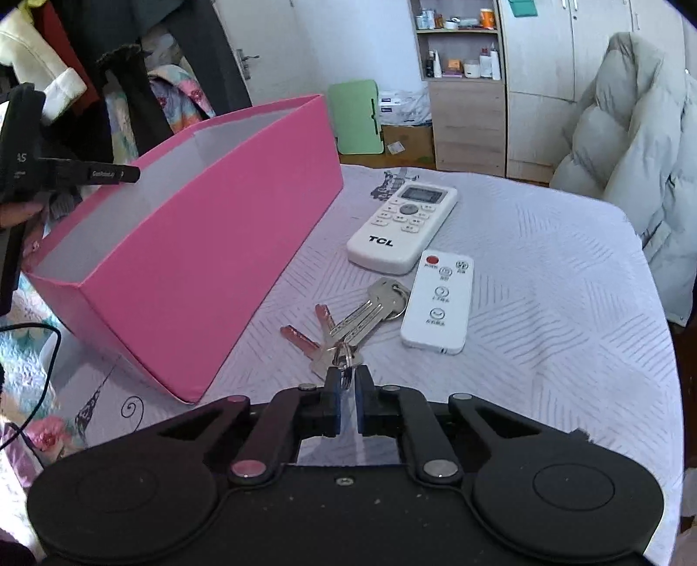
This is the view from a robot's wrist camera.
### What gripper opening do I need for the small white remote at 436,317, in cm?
It measures about 4.0 centimetres.

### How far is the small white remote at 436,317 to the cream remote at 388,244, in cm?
It comes to 7.4 centimetres.

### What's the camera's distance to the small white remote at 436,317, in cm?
Maybe 19.4 centimetres.

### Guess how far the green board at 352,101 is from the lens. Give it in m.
Roughly 2.051 metres from the viewpoint.

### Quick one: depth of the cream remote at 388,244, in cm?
It's about 24.1 centimetres away.

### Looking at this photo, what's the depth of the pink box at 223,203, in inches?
7.3 inches.

